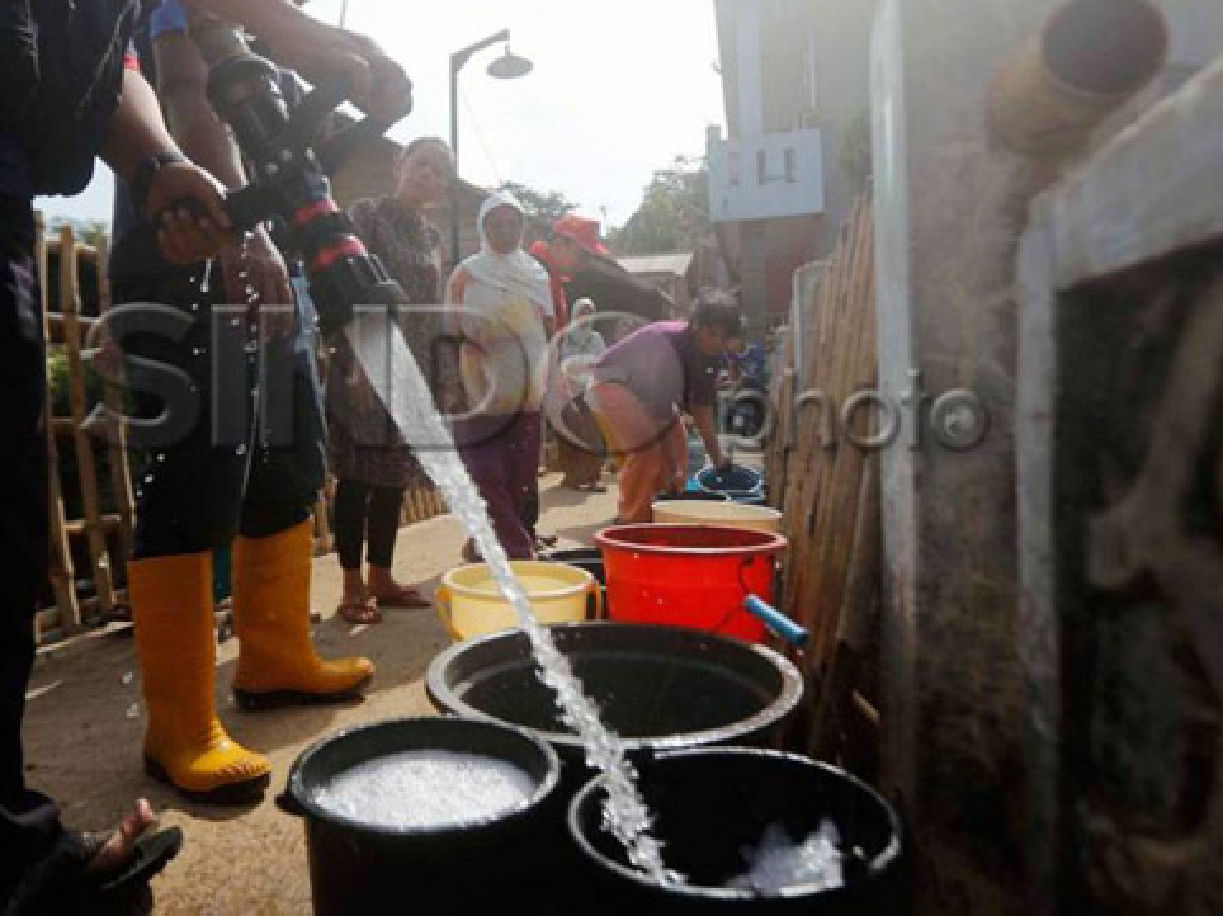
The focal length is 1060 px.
**0.1m wide hole, the yellow rubber boot near <186, 683> pass or not
Answer yes or no.**
no

**What distance separates the large black bucket filled with water near <625, 686> from the camera? Round it.**
~1.7m

**Please check if the black uniform trousers near <216, 417>'s width goes beyond 0.6m. Answer yes or no.**
no

**how long is the thing, the large black bucket filled with water near <625, 686>
Round it.**
~0.6m

**Find the distance between the yellow rubber boot near <186, 683> and the camera. Round it.**
~1.9m

**What's the span of the person wearing sandals near <361, 407> along its longest direction? Round it.**
~1.4m

**What's the physical length of the red plastic bucket near <688, 574>? Round it.**
~0.3m

**I'm curious how long the yellow rubber boot near <186, 683> is. Round it.**
~0.4m

